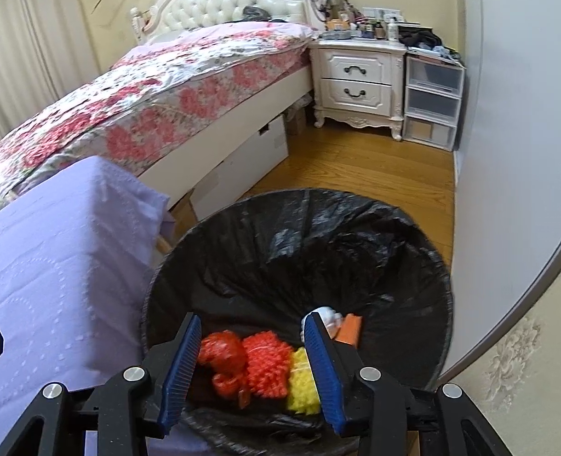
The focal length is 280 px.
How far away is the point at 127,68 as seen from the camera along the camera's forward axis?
4.939 feet

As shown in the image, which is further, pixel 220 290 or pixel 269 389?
pixel 220 290

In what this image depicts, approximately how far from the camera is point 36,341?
12.5cm

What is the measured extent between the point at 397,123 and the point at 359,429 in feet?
5.51

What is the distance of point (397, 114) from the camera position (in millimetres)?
1427

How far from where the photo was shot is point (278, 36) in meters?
1.15

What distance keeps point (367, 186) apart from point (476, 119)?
591 millimetres

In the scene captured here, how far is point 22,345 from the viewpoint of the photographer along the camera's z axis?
12.2cm

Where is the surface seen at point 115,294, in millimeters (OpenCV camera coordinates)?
(-136, 54, 202)

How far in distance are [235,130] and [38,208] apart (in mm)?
892

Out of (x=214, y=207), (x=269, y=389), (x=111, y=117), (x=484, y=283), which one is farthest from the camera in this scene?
(x=214, y=207)

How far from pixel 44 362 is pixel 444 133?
179.1cm

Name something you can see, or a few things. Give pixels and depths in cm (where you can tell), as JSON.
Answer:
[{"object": "black-lined trash bin", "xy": [345, 248], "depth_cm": 29.3}, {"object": "orange scrap", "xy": [350, 327], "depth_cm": 29.6}, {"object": "white wad", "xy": [326, 317]}, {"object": "grey wardrobe door", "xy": [529, 114]}, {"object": "yellow mesh ball", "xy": [301, 386]}, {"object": "red wrapper", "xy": [223, 358], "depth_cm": 23.8}]

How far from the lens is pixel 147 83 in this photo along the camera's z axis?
2.352ft

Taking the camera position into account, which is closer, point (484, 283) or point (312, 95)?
point (484, 283)

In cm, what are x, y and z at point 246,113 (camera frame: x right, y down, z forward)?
(-13.1, -47.2, 110.0)

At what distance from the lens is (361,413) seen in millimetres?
62

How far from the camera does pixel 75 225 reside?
21.2 centimetres
